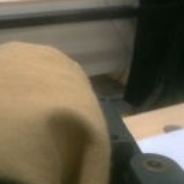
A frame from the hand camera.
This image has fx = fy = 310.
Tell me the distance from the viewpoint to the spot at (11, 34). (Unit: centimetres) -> 150.7 centimetres or so.
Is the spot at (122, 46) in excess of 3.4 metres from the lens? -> No
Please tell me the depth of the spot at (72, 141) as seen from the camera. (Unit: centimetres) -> 7.5 centimetres, roughly.
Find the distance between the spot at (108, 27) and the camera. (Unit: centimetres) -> Close to 188.5 centimetres.
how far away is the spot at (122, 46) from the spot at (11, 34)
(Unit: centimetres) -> Approximately 78.2 centimetres.
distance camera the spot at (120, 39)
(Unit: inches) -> I'd say 77.9 inches.
